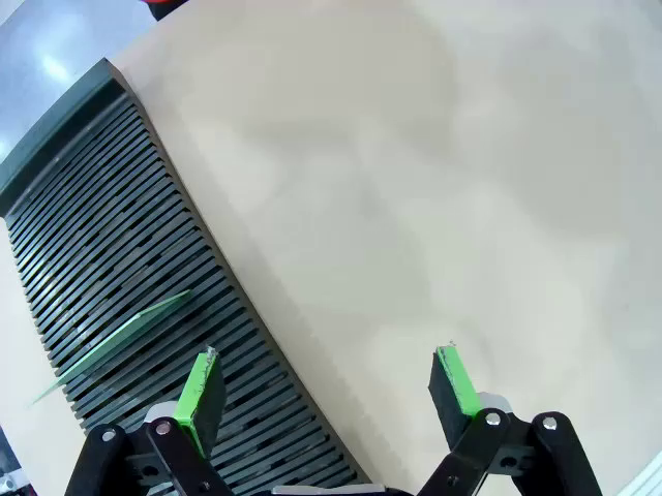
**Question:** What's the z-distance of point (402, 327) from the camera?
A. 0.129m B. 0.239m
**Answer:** B

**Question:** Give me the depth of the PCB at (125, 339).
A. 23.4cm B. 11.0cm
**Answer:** A

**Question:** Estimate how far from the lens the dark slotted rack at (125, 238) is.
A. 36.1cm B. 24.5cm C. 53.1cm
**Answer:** B

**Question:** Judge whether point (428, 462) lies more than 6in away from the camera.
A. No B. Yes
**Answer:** B

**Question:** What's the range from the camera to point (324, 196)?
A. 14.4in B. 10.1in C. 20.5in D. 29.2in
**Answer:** B

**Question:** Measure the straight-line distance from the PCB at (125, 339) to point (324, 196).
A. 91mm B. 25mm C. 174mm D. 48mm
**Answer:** C

